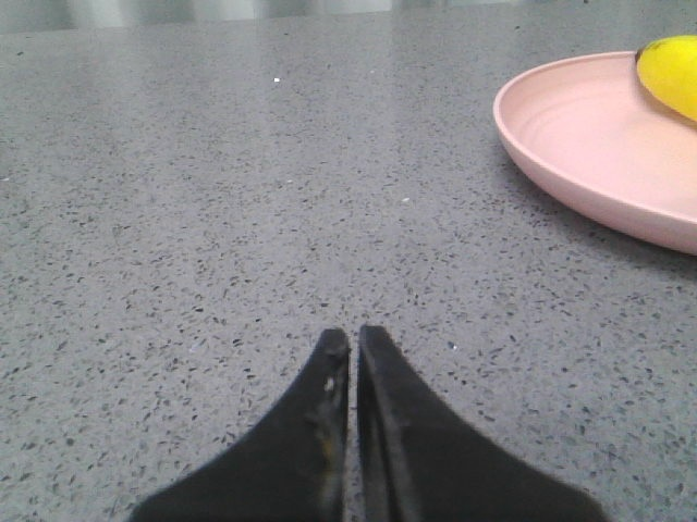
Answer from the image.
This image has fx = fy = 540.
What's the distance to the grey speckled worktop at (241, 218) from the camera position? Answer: 9.9 inches.
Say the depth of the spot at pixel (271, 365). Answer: 6.9 inches.
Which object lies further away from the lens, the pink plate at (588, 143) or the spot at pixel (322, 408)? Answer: The pink plate at (588, 143).
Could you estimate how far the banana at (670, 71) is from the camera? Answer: 11.4 inches.
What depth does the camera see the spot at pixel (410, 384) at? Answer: 3.4 inches.
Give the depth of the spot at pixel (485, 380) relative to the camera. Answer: 6.6 inches.
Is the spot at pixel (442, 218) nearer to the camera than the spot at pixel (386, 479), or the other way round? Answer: The spot at pixel (386, 479).
